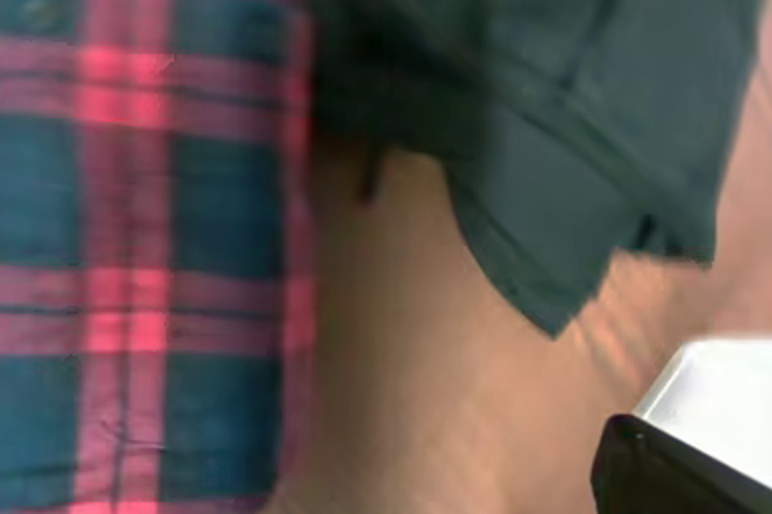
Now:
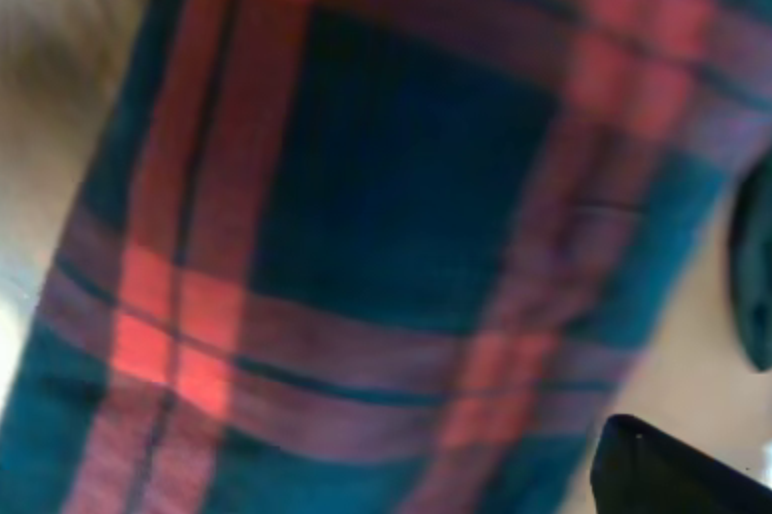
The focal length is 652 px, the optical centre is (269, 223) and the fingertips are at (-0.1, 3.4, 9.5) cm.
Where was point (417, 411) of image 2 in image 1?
[46, 320]
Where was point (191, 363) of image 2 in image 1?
out of view
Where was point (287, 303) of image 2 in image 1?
out of view
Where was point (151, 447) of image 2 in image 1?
out of view
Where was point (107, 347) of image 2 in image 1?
out of view
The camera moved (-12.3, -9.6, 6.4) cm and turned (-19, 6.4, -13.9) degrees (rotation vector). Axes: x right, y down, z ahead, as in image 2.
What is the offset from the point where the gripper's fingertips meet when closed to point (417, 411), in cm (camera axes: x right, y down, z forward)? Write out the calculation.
In image 1: (46, 320)
Lens distortion: small
With the camera's turn undone = (46, 320) rotated by (19, -6.4, 13.9) degrees = (-35, 33)
Disparity in x = -35 − 417 = -452 px
Pixels from centre = -35 − 269 = -304 px
Depth = (focal length × move right − pixels from centre × move ahead) / disparity = (652 × (-12.3) − (-304) × 6.4) / (-452) = (-8019.6 − (-1945.6)) / (-452) = -6074 / (-452) = 13.4 cm
Right of the camera = (x − centre x) × depth / focal length = (417 − 269) × 13.4 / 652 = 3.0 cm
Down from the camera = (y − centre y) × depth / focal length = (411 − 223) × 13.4 / 652 = 3.9 cm
From the fingertips = (right, down, depth) − fingertips = (3.0, 3.9, 13.4) − (-0.1, 3.4, 9.5) = (3.1, 0.5, 3.9) cm
Would closing now pinch that exact spot? no
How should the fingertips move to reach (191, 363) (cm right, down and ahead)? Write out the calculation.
In image 1: out of view, so can't triangulate
Depth ≈ 12.7 cm
Right of the camera = (x − centre x) × depth / focal length = (191 − 269) × 12.7 / 652 = -1.5 cm
Down from the camera = (y − centre y) × depth / focal length = (363 − 223) × 12.7 / 652 = 2.7 cm
From the fingertips = (right, down, depth) − fingertips = (-1.5, 2.7, 12.7) − (-0.1, 3.4, 9.5) = (-1.4, -0.7, 3.2) cm
Would closing now pinch that exact spot? no
